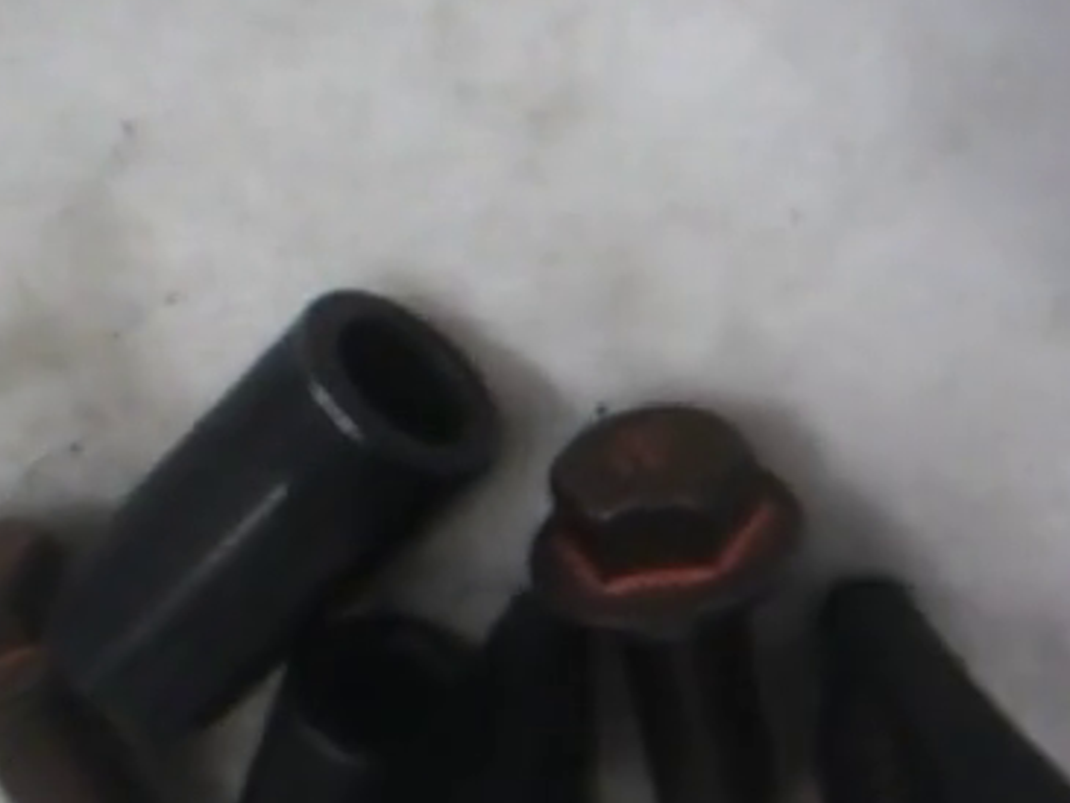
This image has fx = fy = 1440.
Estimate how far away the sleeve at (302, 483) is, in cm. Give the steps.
Actual size ~ 3.8 cm
Edge pixels: (87, 699), (448, 338)
Size in pixels = sqrt((448 - 87)**2 + (699 - 338)**2) = 511 px
Distance from the camera = focal length * actual size / size in pixels = 1440 * 3.8 / 511 = 10.7 cm
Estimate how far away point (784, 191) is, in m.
0.10
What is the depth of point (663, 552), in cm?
10.4
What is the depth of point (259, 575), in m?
0.10
